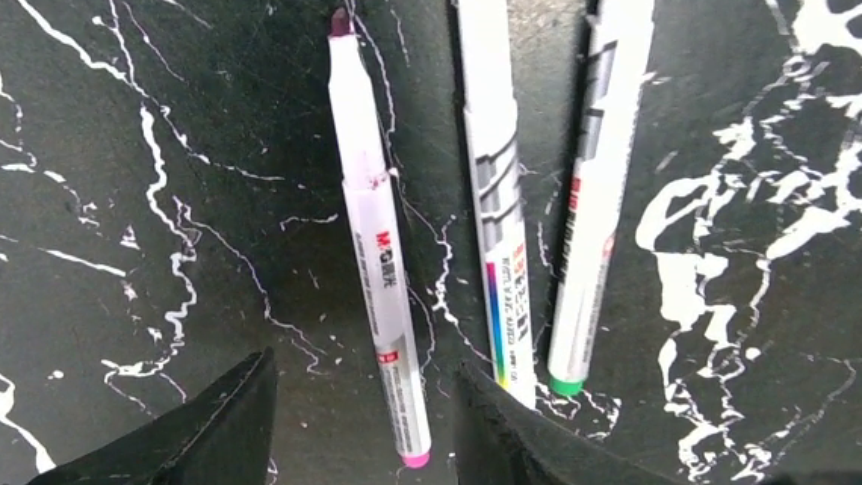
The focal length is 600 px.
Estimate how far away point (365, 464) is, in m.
0.196
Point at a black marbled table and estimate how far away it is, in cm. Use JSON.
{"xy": [76, 147], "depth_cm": 11.8}
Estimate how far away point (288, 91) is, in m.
0.115
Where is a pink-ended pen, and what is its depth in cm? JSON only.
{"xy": [378, 260], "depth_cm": 13.0}
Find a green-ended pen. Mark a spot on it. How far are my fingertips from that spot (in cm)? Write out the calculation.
Where the fingertips would meet: pixel (360, 362), depth ≈ 14.9 cm
Green-ended pen: pixel (598, 162), depth ≈ 12.0 cm
Forward = object depth - fingertip depth = 12.0 - 14.9 = -2.9 cm
Right of the fingertips ≈ 4.9 cm
Down from the fingertips ≈ -4.4 cm
Distance = √(forward² + right² + down²) = √((-2.9)² + 4.9² + (-4.4)²) = 7.2 cm
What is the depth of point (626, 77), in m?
0.109
